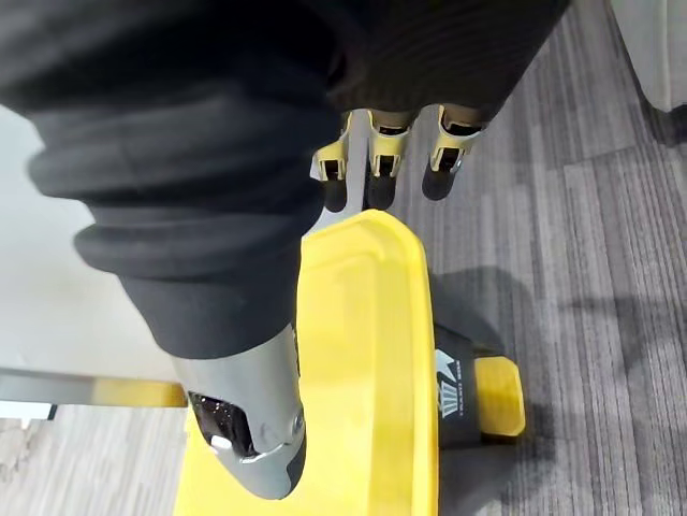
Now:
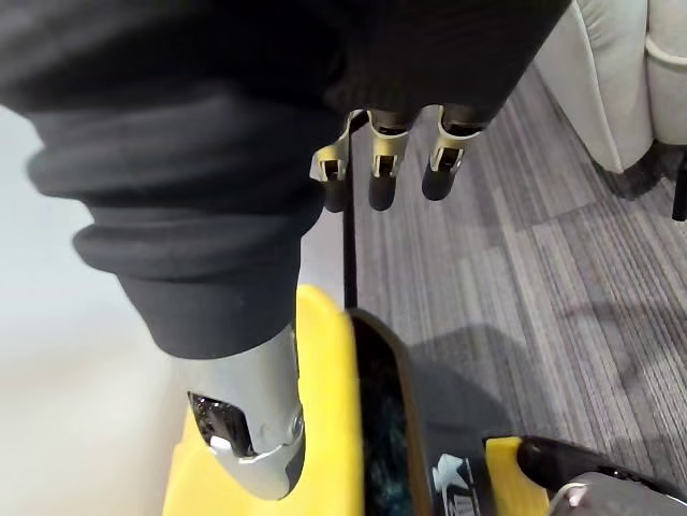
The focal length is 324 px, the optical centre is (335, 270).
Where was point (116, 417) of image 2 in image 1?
hidden
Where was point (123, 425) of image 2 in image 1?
hidden
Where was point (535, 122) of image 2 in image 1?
[590, 53]
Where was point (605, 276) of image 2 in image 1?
[626, 222]
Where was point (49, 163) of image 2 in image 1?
on the gripper
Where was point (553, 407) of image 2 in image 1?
[546, 338]
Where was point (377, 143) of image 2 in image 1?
on the gripper
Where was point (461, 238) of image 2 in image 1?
[488, 174]
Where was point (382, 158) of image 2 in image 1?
on the gripper
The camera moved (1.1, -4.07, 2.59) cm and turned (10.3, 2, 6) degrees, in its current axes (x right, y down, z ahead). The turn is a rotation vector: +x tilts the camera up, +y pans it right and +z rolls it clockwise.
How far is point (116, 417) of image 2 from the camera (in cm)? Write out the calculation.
In image 1: hidden, so can't triangulate
Depth ≈ 40.8 cm
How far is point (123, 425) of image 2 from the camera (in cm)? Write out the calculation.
In image 1: hidden, so can't triangulate
Depth ≈ 41.0 cm
